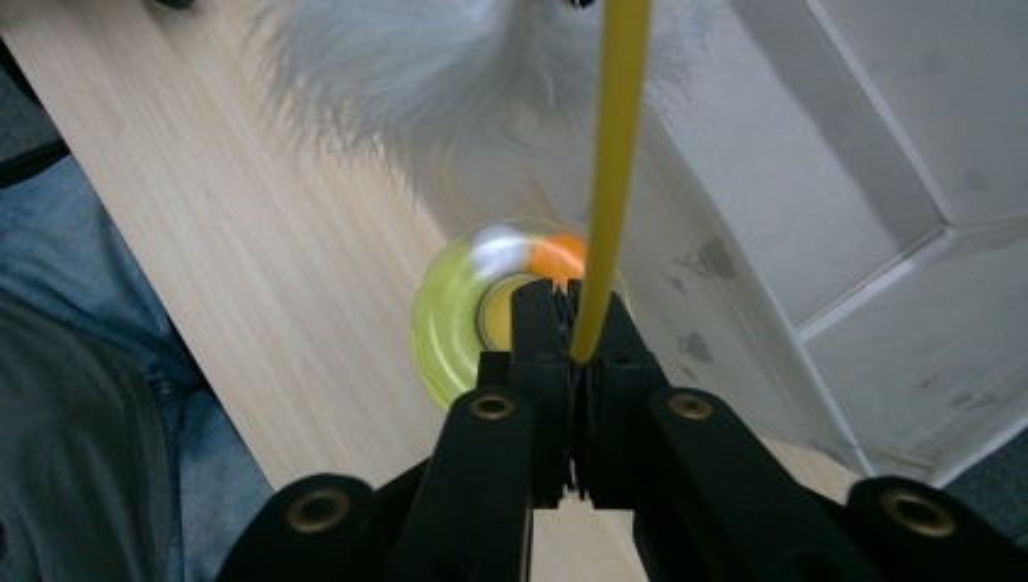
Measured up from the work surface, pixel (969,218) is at 2.3 centimetres.
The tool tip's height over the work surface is 28.1 centimetres.
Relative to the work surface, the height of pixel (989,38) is 9.1 centimetres.
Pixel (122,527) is 2.3 centimetres above the work surface.
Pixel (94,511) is 3.5 centimetres above the work surface.
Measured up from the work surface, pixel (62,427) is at 4.0 centimetres.
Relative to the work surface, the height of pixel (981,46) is 8.5 centimetres.
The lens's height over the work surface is 39.2 centimetres.
